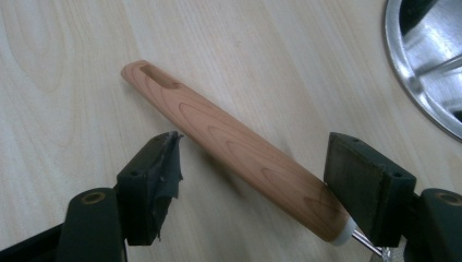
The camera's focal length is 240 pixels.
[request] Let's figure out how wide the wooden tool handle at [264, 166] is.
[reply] 1.7 cm.
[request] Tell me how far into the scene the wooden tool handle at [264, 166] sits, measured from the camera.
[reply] 9.3 cm.
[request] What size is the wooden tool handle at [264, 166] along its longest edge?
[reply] 11.3 cm.
